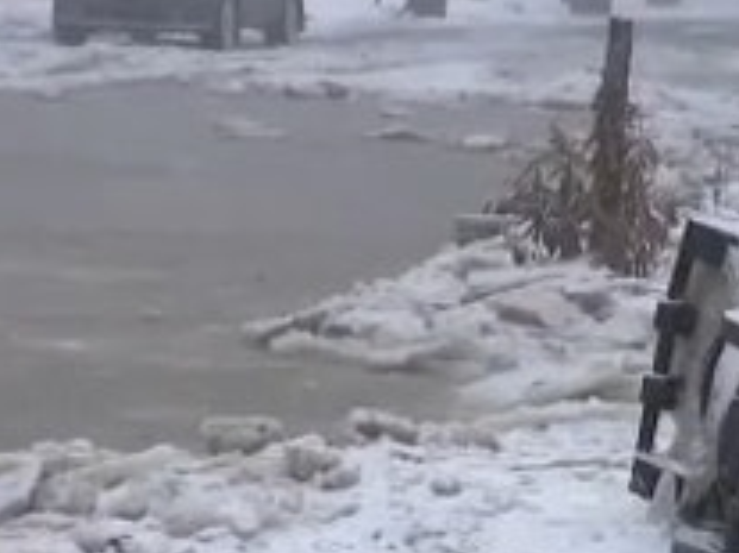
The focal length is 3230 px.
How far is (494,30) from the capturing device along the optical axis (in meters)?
44.8

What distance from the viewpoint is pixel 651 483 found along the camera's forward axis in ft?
27.1

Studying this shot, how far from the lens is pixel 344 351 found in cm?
1200

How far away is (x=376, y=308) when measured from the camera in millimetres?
12635

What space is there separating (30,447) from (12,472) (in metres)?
1.05

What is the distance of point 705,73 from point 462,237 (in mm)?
19812

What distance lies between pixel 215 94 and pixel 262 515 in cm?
1969

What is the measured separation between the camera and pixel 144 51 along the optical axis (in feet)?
110

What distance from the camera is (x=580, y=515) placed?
27.5ft

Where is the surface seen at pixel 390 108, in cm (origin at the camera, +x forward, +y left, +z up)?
(2679, -18, 139)

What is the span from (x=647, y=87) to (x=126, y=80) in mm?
4856

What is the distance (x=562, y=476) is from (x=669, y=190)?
732 cm

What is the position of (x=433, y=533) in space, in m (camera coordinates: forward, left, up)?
(8.10, -0.16, -0.64)

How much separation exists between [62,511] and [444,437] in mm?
1665

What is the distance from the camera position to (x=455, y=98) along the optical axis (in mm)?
28515

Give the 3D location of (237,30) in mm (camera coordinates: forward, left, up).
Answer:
(35887, 1450, 2716)

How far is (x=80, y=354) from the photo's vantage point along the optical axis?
12.0m

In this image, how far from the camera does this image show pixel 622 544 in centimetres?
800
